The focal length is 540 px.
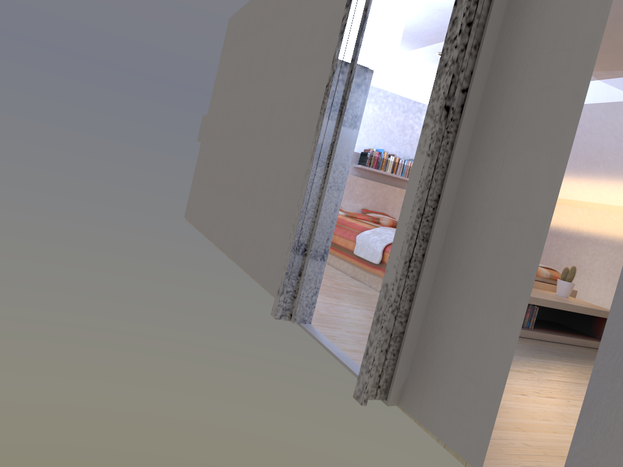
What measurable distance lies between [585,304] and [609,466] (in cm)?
301

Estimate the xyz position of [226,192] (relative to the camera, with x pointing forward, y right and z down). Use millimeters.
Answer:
(4829, -760, -368)

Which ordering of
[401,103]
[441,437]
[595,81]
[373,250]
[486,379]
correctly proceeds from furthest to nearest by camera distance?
[401,103] > [595,81] > [373,250] > [441,437] > [486,379]

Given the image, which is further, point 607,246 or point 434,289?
point 607,246

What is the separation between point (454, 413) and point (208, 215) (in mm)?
3982

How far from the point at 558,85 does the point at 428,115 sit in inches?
16.2

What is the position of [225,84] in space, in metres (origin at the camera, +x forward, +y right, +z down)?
(5.79, -0.92, -1.60)

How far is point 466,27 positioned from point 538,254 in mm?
817

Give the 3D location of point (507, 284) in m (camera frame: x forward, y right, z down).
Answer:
(1.57, 0.57, 0.15)

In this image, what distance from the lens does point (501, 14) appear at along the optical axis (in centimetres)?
181

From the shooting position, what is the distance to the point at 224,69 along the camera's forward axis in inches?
237

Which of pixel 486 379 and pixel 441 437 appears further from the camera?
pixel 441 437

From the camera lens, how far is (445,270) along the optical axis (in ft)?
6.02

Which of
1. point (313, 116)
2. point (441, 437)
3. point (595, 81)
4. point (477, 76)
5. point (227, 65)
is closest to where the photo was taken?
point (441, 437)

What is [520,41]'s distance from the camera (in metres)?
1.72

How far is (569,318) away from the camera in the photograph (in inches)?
183

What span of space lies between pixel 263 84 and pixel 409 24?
1.62 m

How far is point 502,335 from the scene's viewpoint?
155cm

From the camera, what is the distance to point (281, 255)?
3.28m

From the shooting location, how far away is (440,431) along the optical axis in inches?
67.3

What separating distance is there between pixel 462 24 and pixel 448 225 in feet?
2.16

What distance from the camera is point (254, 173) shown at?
4.16 meters

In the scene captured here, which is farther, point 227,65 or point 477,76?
point 227,65
